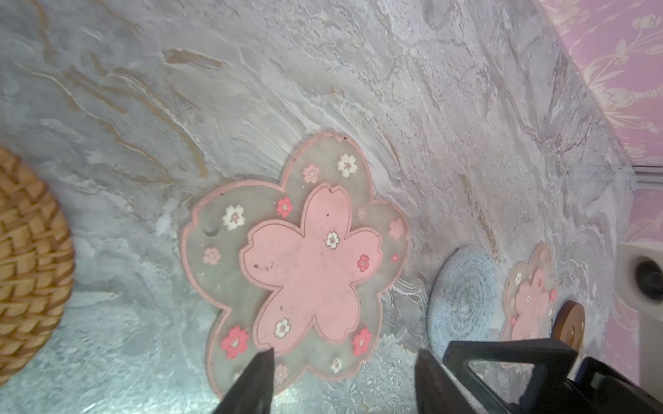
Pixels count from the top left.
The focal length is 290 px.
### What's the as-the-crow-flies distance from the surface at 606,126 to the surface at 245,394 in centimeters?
62.0 centimeters

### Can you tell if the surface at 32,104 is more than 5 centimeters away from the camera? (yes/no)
yes

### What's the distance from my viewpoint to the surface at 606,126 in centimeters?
44.7 centimeters

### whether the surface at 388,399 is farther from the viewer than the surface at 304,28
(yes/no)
yes

